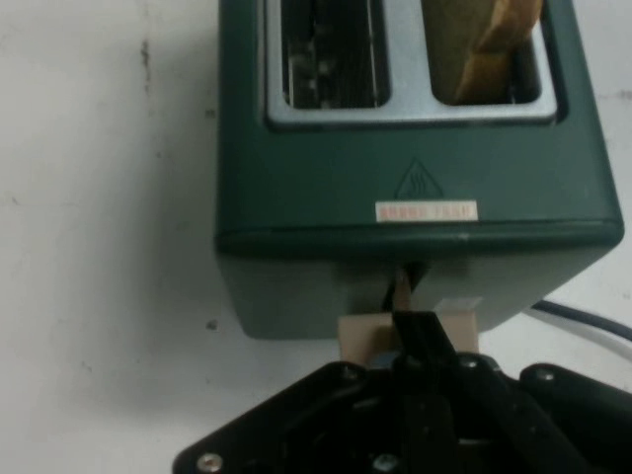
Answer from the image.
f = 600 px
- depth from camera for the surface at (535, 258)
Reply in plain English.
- 0.190 metres.
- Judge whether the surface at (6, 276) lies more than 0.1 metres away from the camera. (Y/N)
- Y.
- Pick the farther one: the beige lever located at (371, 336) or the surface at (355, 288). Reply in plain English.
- The surface at (355, 288), I'd say.
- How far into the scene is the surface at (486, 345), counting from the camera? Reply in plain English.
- About 0.331 metres.
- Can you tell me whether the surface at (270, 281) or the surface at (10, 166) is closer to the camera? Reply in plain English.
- The surface at (270, 281), by the look of it.
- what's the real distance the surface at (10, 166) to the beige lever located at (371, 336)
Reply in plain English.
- Roughly 0.274 metres in a straight line.
